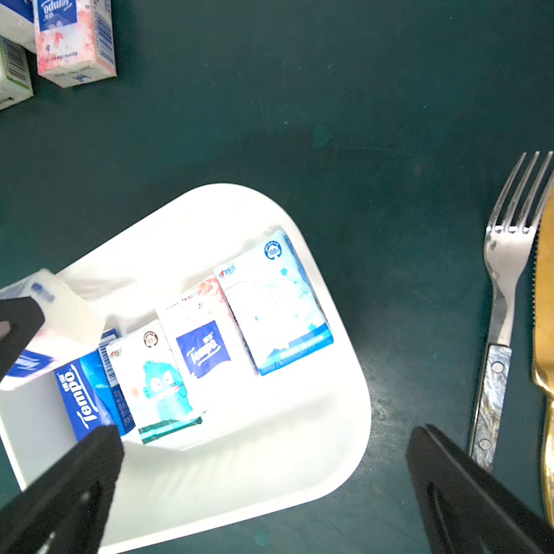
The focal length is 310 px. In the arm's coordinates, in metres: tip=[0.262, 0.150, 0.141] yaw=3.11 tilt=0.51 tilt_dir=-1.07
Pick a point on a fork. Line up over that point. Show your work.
Fork: pixel (501, 288)
Going straight down, the gripper lands at: (306, 355)
Offset right in the image ≈ 0.115 m
Offset up in the image ≈ 0.041 m
Image right, in the arm's axes = (cos(yaw), sin(yaw)) = (cos(3.11), sin(3.11)) = (-1.000, 0.032)
Image up, in the arm's axes = (-sin(yaw), cos(yaw)) = (-0.032, -1.000)
Move = offset right × image right + offset up × image up = 0.115 × (-1.000, 0.032) + 0.041 × (-0.032, -1.000) = (-0.116, -0.037) m
Target = tip + move = (0.262, 0.150) + (-0.116, -0.037) = (0.146, 0.113) m
Distance to move = √((-0.116)² + (-0.037)²) = 0.122 m
Lined up to begin with (within 0.02 m)? 0.122 ≥ 0.02, so no
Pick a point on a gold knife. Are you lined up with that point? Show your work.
Gold knife: pixel (553, 336)
Going straight down, the gripper lands at: (306, 355)
Offset right in the image ≈ 0.143 m
Offset up in the image ≈ 0.015 m
Image right, in the arm's axes = (cos(yaw), sin(yaw)) = (cos(3.11), sin(3.11)) = (-1.000, 0.032)
Image up, in the arm's axes = (-sin(yaw), cos(yaw)) = (-0.032, -1.000)
Move = offset right × image right + offset up × image up = 0.143 × (-1.000, 0.032) + 0.015 × (-0.032, -1.000) = (-0.143, -0.010) m
Target = tip + move = (0.262, 0.150) + (-0.143, -0.010) = (0.119, 0.140) m
Distance to move = √((-0.143)² + (-0.010)²) = 0.143 m
Lined up (within 0.02 m)? 0.143 ≥ 0.02, so no
